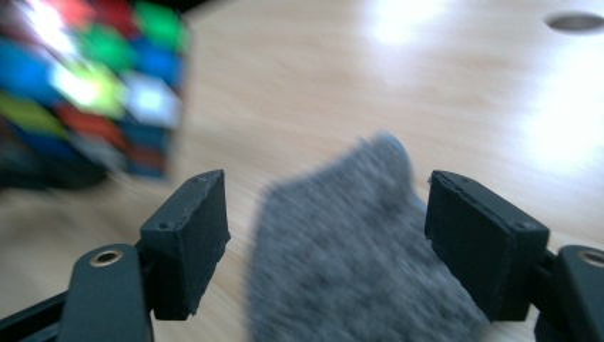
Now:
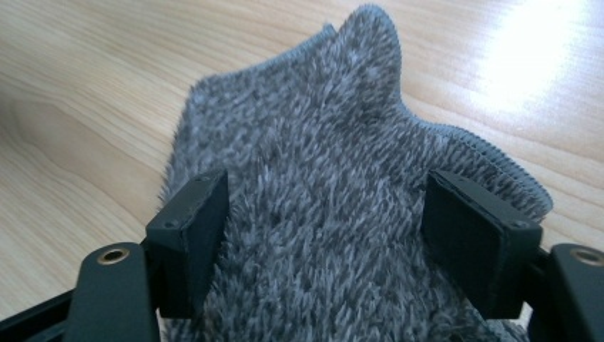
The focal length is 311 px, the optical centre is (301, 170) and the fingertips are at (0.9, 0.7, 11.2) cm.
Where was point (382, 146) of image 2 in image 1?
[403, 232]
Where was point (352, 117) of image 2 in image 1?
[377, 214]
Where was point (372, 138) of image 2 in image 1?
[395, 228]
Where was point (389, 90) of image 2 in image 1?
[405, 194]
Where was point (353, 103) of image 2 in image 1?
[377, 203]
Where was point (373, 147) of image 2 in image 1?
[396, 233]
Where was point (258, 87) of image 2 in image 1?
[313, 193]
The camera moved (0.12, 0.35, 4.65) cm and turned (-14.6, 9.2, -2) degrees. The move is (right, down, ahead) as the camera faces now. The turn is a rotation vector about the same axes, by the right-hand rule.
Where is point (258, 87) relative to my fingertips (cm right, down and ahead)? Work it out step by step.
Match in image 1: (313, 193)
Lens distortion: small
Corrected for the turn = (313, 193) rotated by (14.6, -9.2, 2) degrees = (263, 112)
Disparity in y = 112 - 87 = 25 px
Pixels from centre = 112 - 170 = -58 px
Depth = (focal length * move down - pixels from centre * move ahead) / disparity = (311 * 0.35 - (-58) * 4.65) / 25 = (108.85 - (-269.7)) / 25 = 378.55 / 25 = 15.1 cm
Right of the camera = (x - centre x) * depth / focal length = (258 - 301) * 15.1 / 311 = -2.1 cm
Down from the camera = (y - centre y) * depth / focal length = (87 - 170) * 15.1 / 311 = -4.0 cm
Offset = (right, down, depth) - fingertips = (-2.1, -4.0, 15.1) - (0.9, 0.7, 11.2) = (-3.0, -4.7, 3.9) cm
Between the fingers? no
